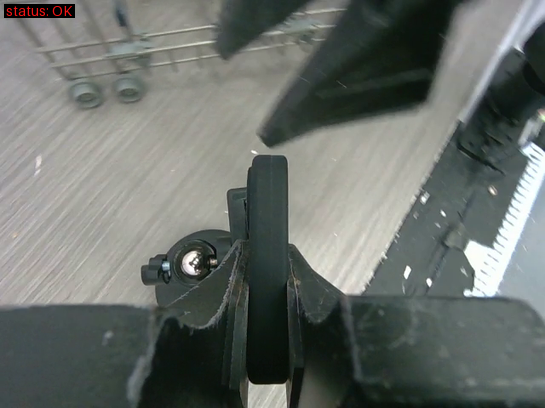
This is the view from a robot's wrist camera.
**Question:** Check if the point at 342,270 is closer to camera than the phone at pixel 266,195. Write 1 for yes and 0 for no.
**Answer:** 0

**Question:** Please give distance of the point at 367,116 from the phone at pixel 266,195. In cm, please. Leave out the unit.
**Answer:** 8.4

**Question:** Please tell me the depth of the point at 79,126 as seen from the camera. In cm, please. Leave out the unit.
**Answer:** 38.3

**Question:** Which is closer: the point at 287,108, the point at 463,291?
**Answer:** point at 287,108

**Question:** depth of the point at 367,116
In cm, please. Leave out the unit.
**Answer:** 16.2

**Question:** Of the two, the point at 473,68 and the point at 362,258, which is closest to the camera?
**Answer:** point at 362,258

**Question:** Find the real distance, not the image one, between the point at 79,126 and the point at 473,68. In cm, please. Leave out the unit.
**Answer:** 52.9

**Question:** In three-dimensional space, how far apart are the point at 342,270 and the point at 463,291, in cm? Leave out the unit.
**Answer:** 13.9

